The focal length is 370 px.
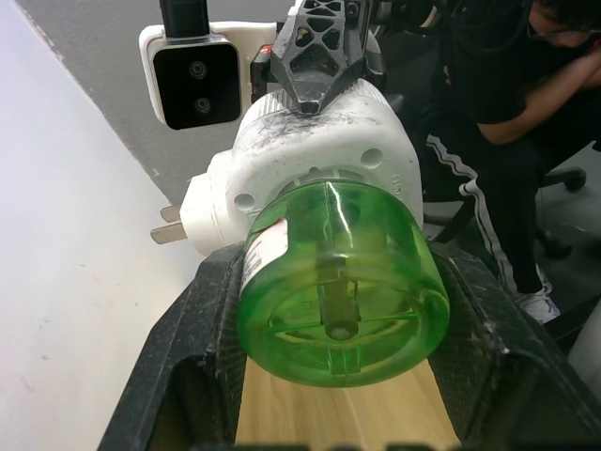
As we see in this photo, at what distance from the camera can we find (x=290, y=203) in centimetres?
8.1

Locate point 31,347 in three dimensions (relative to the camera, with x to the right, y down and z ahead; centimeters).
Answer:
(-22.1, 10.2, 30.3)

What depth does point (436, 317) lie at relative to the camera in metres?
0.069

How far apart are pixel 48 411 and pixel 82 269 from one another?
16.1cm

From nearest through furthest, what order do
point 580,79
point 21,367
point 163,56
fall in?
1. point 163,56
2. point 21,367
3. point 580,79

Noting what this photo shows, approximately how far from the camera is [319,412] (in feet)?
1.146

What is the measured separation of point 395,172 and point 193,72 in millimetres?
127

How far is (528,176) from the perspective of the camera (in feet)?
2.818

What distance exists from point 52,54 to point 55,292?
465mm

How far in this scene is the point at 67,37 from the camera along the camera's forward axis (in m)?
0.605

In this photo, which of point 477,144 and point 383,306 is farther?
point 477,144

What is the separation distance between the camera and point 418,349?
7.5 cm

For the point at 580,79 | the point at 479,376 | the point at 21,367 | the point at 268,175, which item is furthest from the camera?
the point at 580,79

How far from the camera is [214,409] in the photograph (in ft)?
0.207

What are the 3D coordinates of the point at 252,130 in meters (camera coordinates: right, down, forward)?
(-0.013, -0.026, 0.104)

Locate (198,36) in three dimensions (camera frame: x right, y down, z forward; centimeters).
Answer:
(-4.7, -8.6, 17.2)

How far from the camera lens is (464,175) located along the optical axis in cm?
90.9

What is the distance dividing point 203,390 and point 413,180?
0.069 metres

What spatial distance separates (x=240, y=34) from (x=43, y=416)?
310 mm

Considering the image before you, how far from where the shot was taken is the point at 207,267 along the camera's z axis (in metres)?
0.081

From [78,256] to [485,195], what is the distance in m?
0.845

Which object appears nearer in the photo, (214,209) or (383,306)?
(383,306)

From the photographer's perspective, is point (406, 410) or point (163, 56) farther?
point (406, 410)
